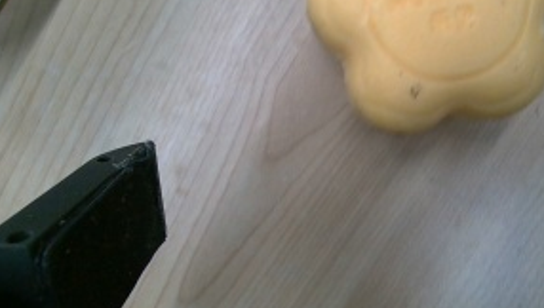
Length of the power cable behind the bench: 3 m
### What's the length of the vector from the soap at (438,16) to point (406,255)?
I get 0.078m.

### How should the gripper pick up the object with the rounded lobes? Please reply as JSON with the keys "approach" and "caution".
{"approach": "Move over the object, open the jaws around opposite sides, and close them gently.", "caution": "The rounded edges could slip, so check the grip before lifting."}

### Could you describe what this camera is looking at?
The camera looks down at a pale wood-grain surface. A yellow-orange object with rounded, petal-like lobes sits at the top right, partly cut off by the frame. A black gripper finger reaches in from the lower left.

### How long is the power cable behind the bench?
The power cable behind the bench is 3 m long.

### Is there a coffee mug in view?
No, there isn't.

